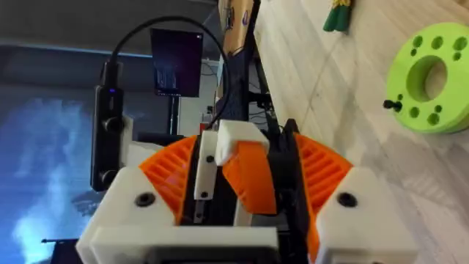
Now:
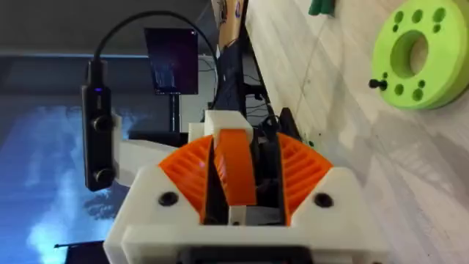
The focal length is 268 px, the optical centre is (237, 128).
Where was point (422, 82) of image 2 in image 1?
[439, 107]
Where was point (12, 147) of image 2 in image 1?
[6, 137]
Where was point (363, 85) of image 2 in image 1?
[376, 104]
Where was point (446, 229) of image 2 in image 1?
[454, 254]
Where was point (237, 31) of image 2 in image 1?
[243, 38]
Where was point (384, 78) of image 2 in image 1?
[399, 100]
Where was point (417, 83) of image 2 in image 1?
[433, 107]
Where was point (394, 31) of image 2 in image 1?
[412, 55]
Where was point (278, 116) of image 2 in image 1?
[282, 127]
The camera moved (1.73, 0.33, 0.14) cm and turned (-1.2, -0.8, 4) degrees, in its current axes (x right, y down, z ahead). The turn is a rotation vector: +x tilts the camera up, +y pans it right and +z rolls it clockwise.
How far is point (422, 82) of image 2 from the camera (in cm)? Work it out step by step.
Match in image 1: (439, 107)
Lens distortion: small
Without the rotation = (439, 107) rotated by (1.2, 0.8, -4) degrees = (443, 87)
Parallax in x = 443 − 422 = 21 px
Pixels from centre = 443 − 237 = 206 px
Depth = (focal length × move right − pixels from centre × move ahead) ÷ parallax = (268 × 1.73 − 206 × 0.14) ÷ 21 = (463.64 − 28.84) ÷ 21 = 434.8 ÷ 21 = 20.7 cm
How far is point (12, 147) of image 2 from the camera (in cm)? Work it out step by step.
Match in image 1: (6, 137)
Lens distortion: small
Without the rotation = (6, 137) rotated by (1.2, 0.8, -4) degrees = (14, 147)
Parallax in x = 14 − 12 = 2 px, too small to triangulate
Estimated depth ≈ 230.1 cm
